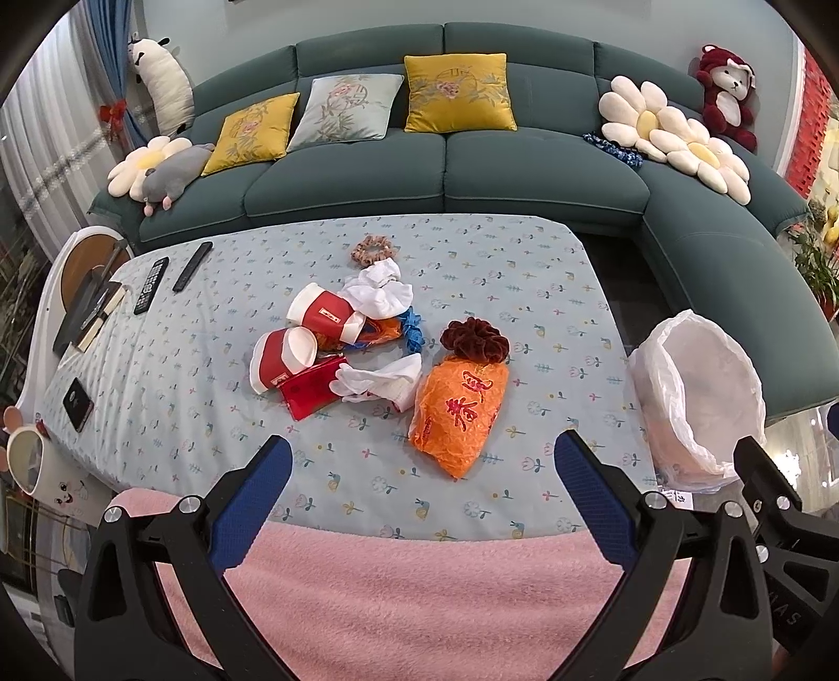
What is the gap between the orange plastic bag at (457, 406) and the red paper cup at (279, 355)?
~12.8 centimeters
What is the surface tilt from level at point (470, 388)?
~15°
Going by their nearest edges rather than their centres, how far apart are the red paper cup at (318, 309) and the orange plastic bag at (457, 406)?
~9.6 centimeters
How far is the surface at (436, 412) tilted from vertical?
~67°
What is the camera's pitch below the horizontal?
~52°
